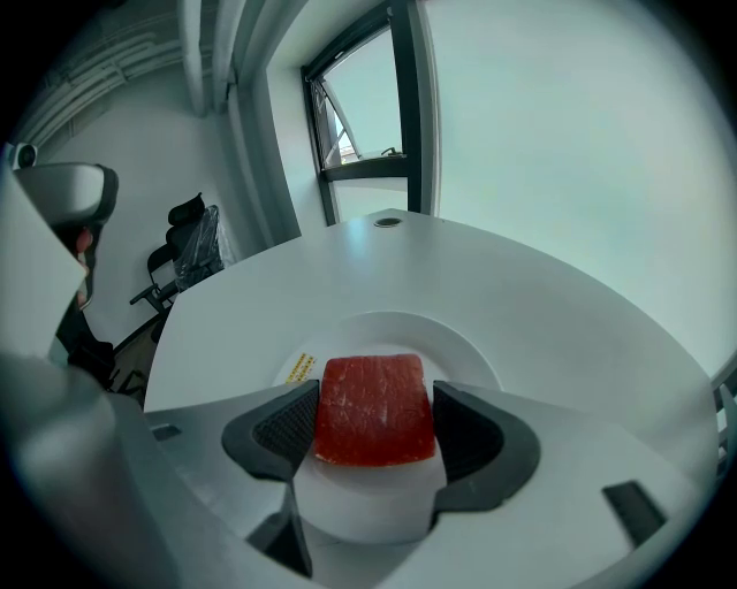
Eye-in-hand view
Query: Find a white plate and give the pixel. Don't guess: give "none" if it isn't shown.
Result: (x=468, y=350)
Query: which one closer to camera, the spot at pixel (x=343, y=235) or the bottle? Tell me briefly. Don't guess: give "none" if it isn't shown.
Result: none
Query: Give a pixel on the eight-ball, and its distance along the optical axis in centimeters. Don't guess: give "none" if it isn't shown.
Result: none
